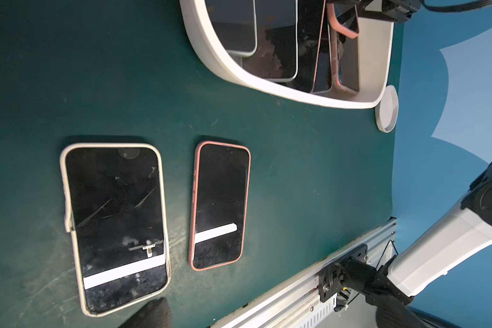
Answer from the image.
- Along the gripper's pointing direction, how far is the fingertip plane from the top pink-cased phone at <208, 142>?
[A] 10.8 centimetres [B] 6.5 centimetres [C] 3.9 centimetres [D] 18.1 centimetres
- [D] 18.1 centimetres
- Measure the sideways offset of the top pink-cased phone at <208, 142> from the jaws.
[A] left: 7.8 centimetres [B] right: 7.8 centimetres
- [A] left: 7.8 centimetres
